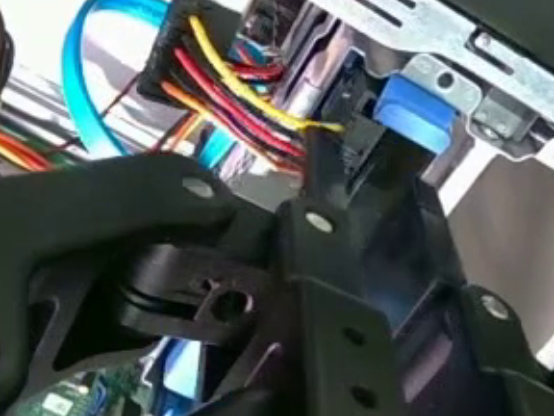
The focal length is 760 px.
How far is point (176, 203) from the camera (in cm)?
10.4
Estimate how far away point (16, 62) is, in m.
0.317
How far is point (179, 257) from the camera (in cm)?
10.5
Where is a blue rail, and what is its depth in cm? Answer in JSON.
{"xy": [406, 114], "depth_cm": 15.5}
